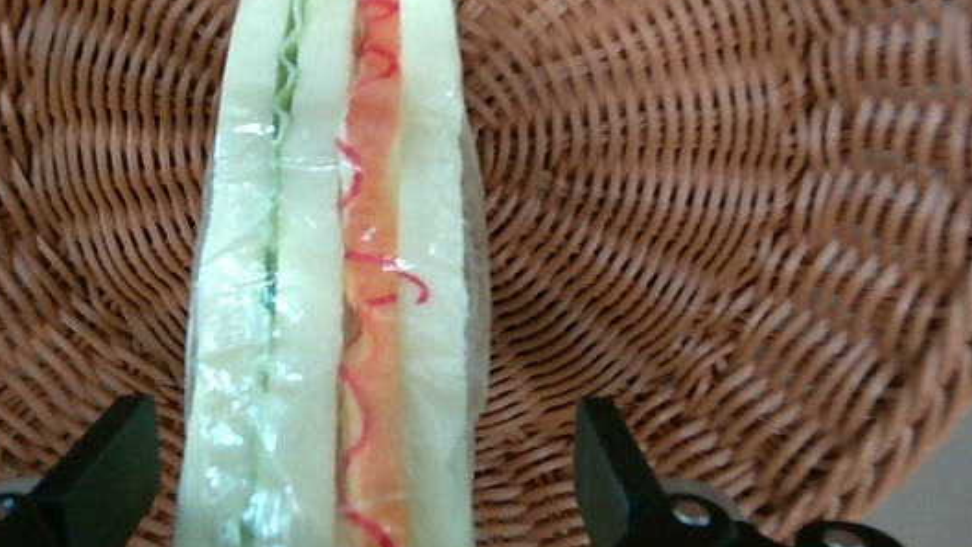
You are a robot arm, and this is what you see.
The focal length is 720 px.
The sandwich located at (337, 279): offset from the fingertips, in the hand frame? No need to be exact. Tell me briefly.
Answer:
0cm left, 4cm up and 3cm back to reach the sandwich located at (337, 279).
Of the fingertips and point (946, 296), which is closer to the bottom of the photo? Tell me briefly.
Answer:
The fingertips are nearer the bottom of the photo than point (946, 296).
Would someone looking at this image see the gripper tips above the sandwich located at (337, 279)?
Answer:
No.
